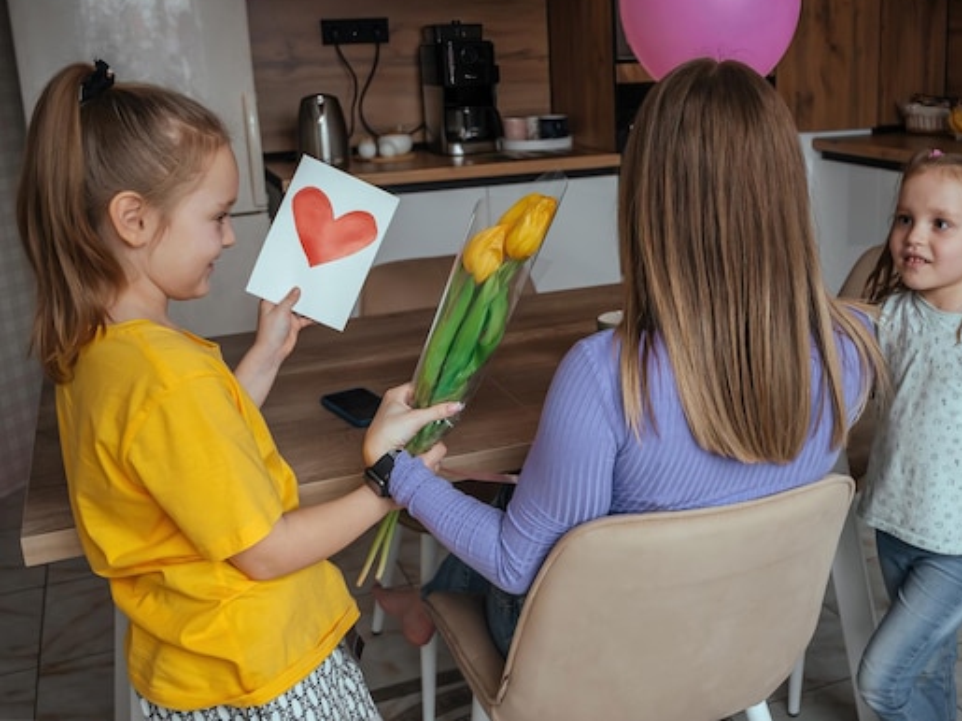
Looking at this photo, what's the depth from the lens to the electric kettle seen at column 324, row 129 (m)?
The camera is 4.279 metres from the electric kettle seen at column 324, row 129.

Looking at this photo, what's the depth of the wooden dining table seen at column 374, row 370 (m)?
The camera is 2.590 metres from the wooden dining table seen at column 374, row 370.

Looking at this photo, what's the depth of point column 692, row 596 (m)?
The camera is 1.952 metres from point column 692, row 596.

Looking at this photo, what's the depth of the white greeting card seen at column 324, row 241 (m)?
The camera is 2.232 metres from the white greeting card seen at column 324, row 241.

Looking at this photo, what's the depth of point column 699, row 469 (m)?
The camera is 1.993 metres from point column 699, row 469.

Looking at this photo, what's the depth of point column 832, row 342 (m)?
The camera is 2.012 metres from point column 832, row 342.

